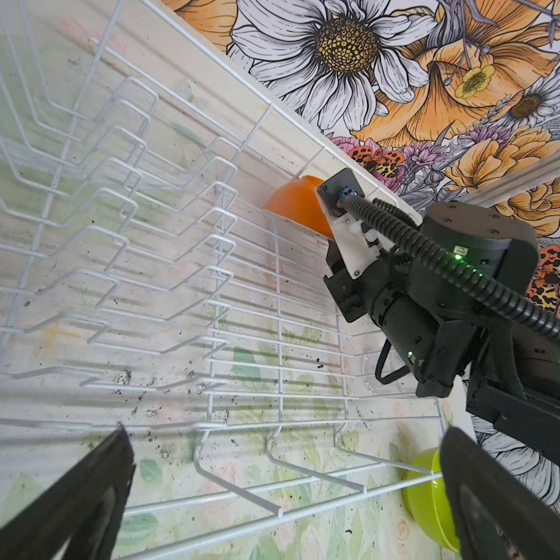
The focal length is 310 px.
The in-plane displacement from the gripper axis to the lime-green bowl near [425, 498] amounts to 17.9 cm to the right and 33.6 cm down.
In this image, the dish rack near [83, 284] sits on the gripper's left.
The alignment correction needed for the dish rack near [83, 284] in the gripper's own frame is 16.2 cm to the left and 3.6 cm down.
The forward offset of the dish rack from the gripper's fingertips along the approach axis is 16.2 cm.
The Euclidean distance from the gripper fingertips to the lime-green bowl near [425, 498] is 41.8 cm.
